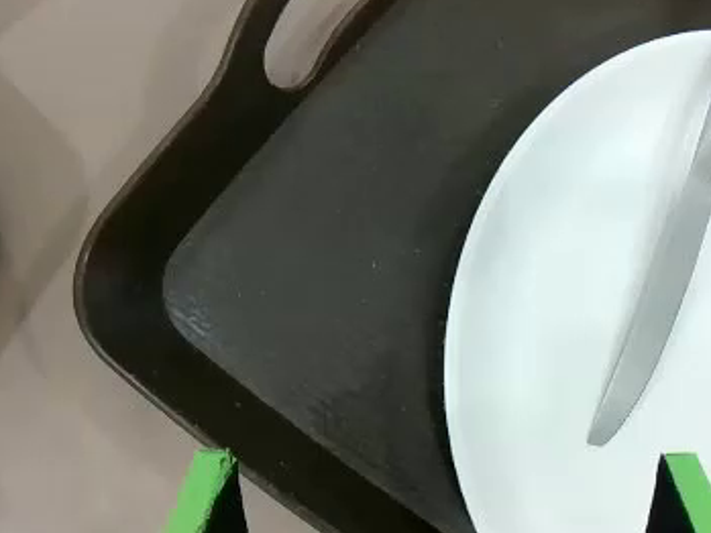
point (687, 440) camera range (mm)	243
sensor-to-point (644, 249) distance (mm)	252
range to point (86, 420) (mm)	239
